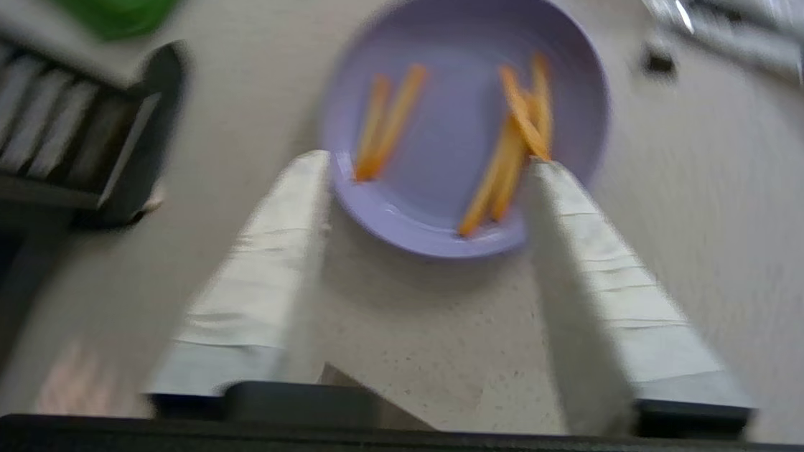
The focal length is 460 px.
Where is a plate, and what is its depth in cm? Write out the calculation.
Pixel: (470, 27)
Edges: (322, 120), (607, 120)
Size in the image = 607 − 322 = 285 px
Physical size ≈ 19.3 cm
Depth = focal length × physical size ÷ size in the image = 460 × 19.3 ÷ 285 = 31.2 cm
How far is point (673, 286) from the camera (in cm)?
28.1
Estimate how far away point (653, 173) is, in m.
0.293
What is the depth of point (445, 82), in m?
0.339
